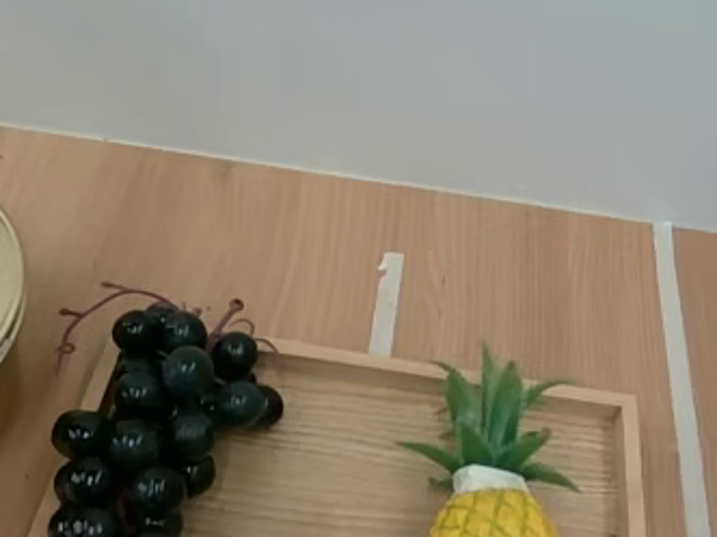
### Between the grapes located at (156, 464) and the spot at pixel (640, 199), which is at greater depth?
the spot at pixel (640, 199)

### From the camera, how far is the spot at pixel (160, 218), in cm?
50.1 cm

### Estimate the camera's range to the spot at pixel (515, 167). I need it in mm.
510 mm

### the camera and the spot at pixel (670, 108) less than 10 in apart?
no

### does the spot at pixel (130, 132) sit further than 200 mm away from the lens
yes

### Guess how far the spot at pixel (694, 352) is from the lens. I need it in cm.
45.6 cm

